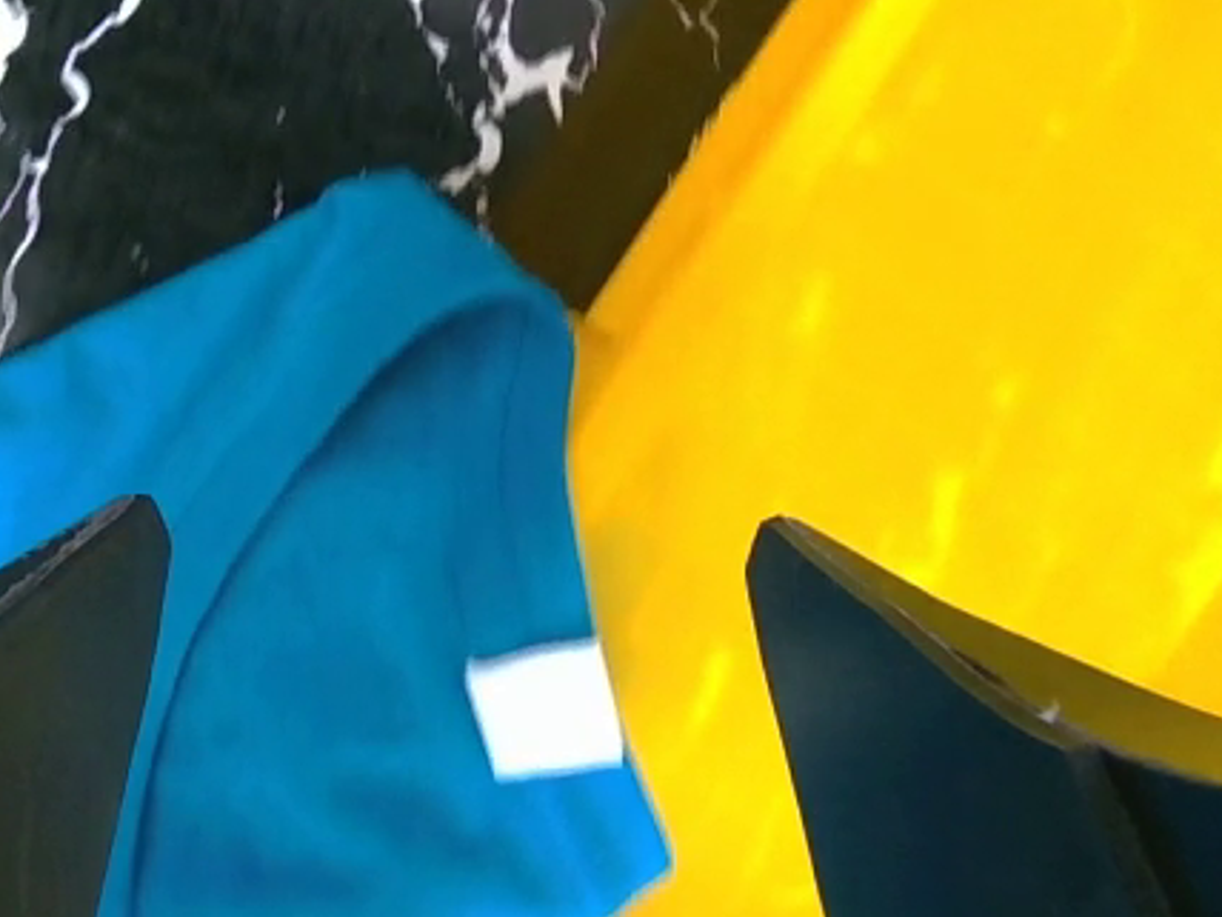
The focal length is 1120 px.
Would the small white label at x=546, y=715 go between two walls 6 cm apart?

yes

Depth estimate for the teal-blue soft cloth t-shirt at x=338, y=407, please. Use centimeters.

21.7 cm

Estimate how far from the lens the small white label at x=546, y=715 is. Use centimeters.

20.1 cm

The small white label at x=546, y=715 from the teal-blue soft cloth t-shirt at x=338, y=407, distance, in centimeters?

7.0 cm

